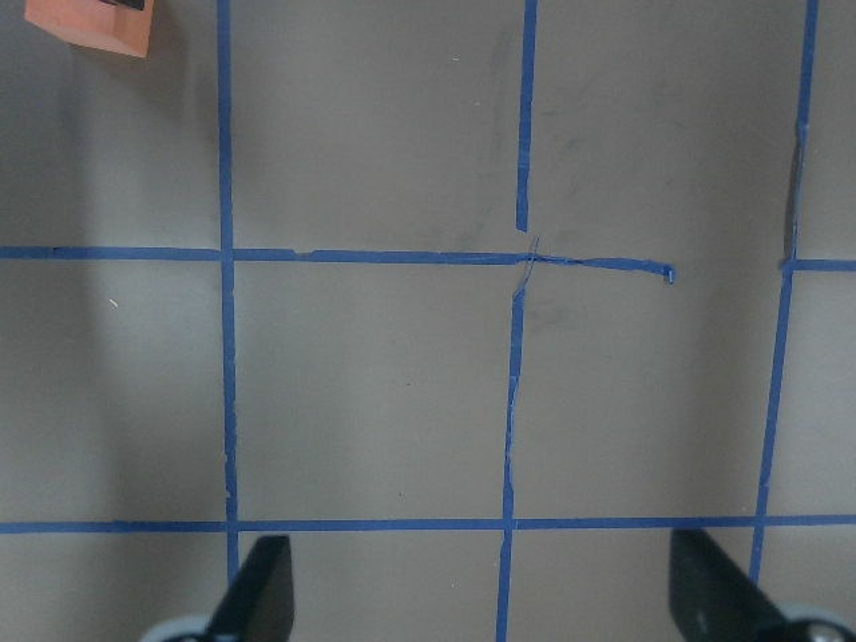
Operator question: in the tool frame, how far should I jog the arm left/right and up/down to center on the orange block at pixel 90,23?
24.8 cm to the left and 23.5 cm up
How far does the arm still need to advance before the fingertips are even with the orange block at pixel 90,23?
28.6 cm
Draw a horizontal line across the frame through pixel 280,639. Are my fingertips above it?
yes
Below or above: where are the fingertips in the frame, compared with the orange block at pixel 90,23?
below
